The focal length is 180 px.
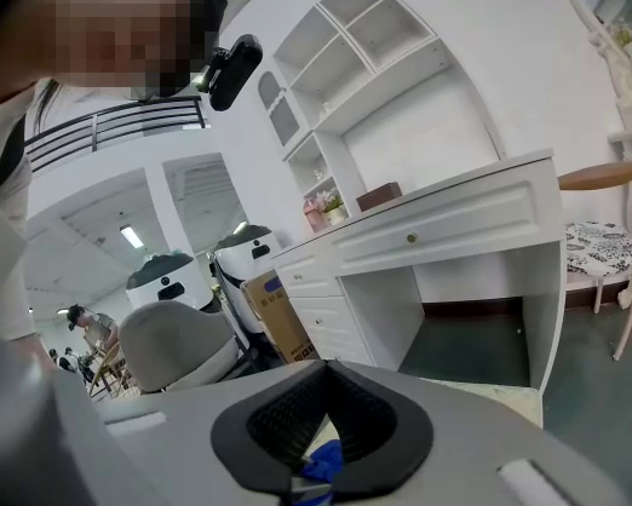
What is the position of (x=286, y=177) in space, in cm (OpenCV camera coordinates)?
(-25.1, -63.4, 147.8)

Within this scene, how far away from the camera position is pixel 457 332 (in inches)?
30.25

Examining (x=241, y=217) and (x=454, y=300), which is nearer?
(x=454, y=300)

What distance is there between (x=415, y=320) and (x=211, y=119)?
3.274 metres

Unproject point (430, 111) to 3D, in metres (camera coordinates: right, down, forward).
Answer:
(0.522, -0.677, 0.654)

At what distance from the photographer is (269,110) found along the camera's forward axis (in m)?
0.992

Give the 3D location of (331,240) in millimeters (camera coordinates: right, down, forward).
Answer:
(47, -40, 563)

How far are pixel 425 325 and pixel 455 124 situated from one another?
1.094 m

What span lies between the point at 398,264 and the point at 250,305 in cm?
99.8

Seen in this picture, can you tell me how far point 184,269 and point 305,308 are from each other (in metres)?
0.849

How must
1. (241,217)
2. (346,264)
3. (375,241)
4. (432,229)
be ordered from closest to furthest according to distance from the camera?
(432,229)
(375,241)
(346,264)
(241,217)

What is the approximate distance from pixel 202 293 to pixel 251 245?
53.0 centimetres

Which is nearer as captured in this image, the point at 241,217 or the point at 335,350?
the point at 335,350

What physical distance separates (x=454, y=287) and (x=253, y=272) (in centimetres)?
139.8

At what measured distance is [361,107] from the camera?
76.9 cm

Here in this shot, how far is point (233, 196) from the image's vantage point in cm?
399.1

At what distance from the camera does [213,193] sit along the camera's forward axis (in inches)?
132.87

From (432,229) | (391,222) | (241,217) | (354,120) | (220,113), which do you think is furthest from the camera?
(241,217)

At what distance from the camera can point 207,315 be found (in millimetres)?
645

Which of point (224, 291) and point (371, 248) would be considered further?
point (224, 291)

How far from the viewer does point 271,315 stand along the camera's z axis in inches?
43.46

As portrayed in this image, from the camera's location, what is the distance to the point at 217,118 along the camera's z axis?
1955 millimetres

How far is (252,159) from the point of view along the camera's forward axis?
1726 mm
